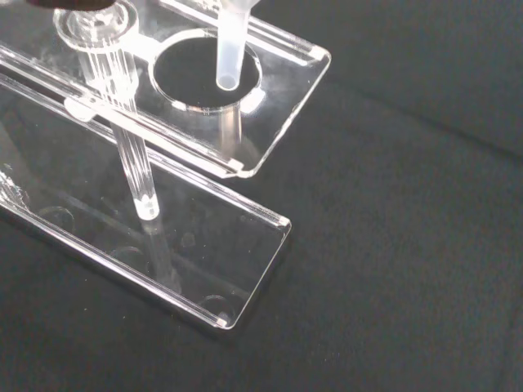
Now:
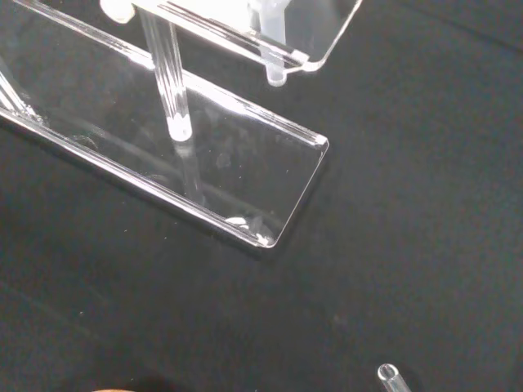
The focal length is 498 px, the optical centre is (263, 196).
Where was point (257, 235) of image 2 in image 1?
[216, 316]
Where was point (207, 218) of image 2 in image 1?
[168, 297]
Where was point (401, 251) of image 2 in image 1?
[359, 334]
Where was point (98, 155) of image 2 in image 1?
[66, 232]
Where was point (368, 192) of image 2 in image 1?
[328, 274]
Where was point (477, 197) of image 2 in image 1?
[434, 281]
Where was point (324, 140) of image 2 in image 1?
[287, 221]
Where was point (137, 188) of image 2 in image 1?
[101, 265]
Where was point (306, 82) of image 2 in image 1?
[273, 166]
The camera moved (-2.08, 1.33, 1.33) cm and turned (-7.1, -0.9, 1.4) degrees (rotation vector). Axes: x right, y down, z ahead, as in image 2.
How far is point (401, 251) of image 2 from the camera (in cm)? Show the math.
Same point in image 1: (359, 334)
Lens distortion: small
With the camera's turn undone = (359, 334) rotated by (7.1, 0.9, -1.4) degrees = (367, 267)
Parallax in x = 367 - 401 = -34 px
Pixels from centre = 367 - 263 = 104 px
Depth = (focal length * move right - pixels from centre * move ahead) / parallax = (498 * (-2.08) - 104 * 1.33) / (-34) = (-1035.84 - 138.32) / (-34) = -1174.16 / (-34) = 34.5 cm
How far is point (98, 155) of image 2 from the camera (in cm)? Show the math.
Same point in image 1: (66, 232)
Lens distortion: small
With the camera's turn undone = (66, 232) rotated by (7.1, 0.9, -1.4) degrees = (76, 175)
Parallax in x = 76 - 98 = -22 px
Pixels from centre = 76 - 263 = -187 px
Depth = (focal length * move right - pixels from centre * move ahead) / parallax = (498 * (-2.08) - (-187) * 1.33) / (-22) = (-1035.84 - (-248.71)) / (-22) = -787.13 / (-22) = 35.8 cm
